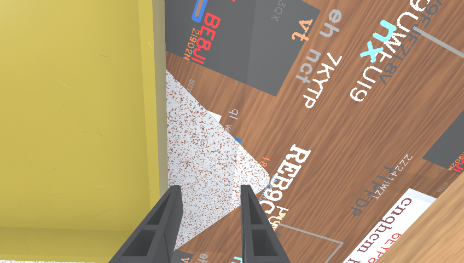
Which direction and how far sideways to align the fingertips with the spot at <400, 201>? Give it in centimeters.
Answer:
15.5 centimeters to the right, roughly.
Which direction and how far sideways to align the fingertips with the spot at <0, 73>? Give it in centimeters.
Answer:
13.5 centimeters to the left, roughly.
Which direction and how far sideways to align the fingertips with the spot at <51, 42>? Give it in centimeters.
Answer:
9.8 centimeters to the left, roughly.
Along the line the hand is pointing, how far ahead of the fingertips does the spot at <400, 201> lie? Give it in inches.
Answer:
Close to 3.3 inches.
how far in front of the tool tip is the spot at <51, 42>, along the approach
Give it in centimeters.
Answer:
6.8 centimeters in the pointing direction.
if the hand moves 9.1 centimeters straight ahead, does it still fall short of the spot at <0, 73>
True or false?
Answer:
false
